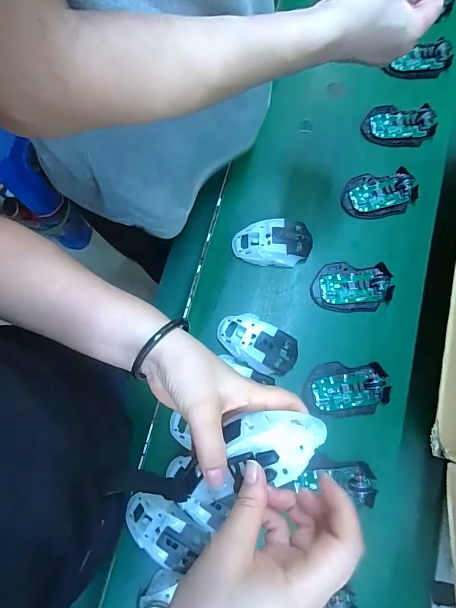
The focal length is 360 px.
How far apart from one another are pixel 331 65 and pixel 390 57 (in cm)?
30.6

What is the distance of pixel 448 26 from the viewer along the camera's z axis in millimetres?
646

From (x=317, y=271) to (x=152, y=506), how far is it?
393 mm

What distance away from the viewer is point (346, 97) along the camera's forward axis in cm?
61.4

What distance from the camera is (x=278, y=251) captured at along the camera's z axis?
51.8 centimetres

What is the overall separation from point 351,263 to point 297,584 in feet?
1.429

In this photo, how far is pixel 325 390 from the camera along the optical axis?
498 millimetres

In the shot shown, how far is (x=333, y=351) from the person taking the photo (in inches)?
20.81

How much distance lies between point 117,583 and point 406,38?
2.191 ft

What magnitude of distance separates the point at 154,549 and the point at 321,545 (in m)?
0.315

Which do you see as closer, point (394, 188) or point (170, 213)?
point (170, 213)

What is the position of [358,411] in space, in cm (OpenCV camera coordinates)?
(18.0, 14.9, 49.6)

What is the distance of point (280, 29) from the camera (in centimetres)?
27.5

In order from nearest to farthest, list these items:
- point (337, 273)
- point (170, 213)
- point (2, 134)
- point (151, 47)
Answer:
point (151, 47) < point (170, 213) < point (337, 273) < point (2, 134)

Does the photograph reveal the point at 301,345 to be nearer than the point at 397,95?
Yes

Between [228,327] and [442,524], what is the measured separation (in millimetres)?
389

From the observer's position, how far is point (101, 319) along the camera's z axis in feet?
0.923

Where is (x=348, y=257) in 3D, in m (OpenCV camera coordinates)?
(0.184, -0.071, 0.546)

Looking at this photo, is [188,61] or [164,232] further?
[164,232]

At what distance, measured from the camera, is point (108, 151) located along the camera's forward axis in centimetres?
37.8

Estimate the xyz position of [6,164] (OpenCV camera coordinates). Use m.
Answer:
(-0.626, -0.394, 1.015)

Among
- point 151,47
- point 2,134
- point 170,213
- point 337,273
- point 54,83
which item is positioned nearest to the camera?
point 54,83

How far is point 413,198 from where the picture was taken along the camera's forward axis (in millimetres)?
561
